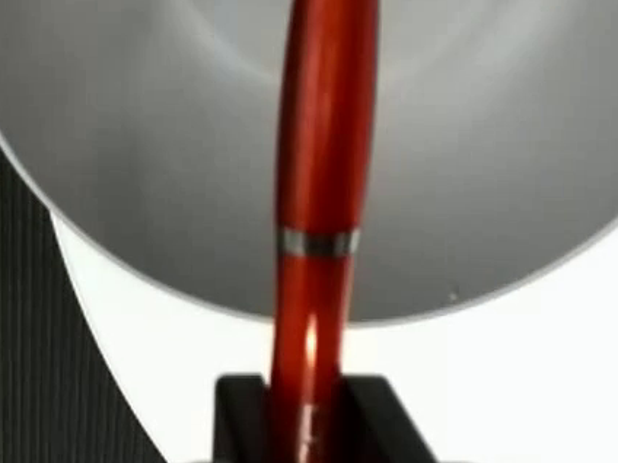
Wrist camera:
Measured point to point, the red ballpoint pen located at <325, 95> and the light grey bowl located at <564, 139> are 5.8 inches apart.
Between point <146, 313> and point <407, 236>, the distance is 4.3 inches.
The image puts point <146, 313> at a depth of 14.4 inches.
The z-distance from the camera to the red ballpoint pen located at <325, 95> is 6.2 inches.
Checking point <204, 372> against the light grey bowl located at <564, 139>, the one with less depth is the light grey bowl located at <564, 139>.
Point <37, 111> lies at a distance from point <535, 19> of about 5.2 inches.
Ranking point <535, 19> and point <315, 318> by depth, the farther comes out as point <535, 19>.
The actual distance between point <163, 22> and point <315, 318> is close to 6.4 inches.
